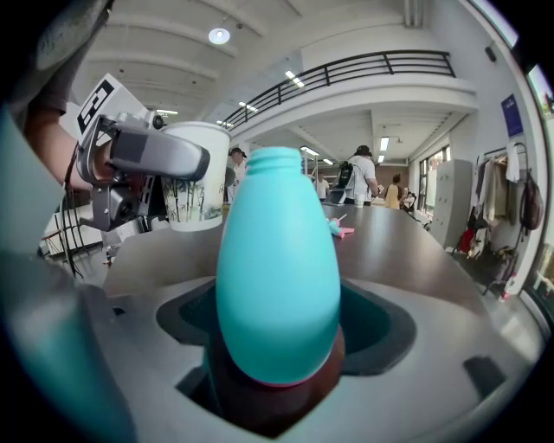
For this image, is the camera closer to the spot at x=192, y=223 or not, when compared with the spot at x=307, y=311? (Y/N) N
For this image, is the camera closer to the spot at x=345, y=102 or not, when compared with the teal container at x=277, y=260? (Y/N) N
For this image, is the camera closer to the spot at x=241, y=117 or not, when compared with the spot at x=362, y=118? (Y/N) N
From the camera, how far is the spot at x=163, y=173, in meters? 0.063 metres
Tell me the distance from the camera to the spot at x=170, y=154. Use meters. 0.060 metres
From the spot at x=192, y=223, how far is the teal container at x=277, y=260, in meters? 0.085 metres
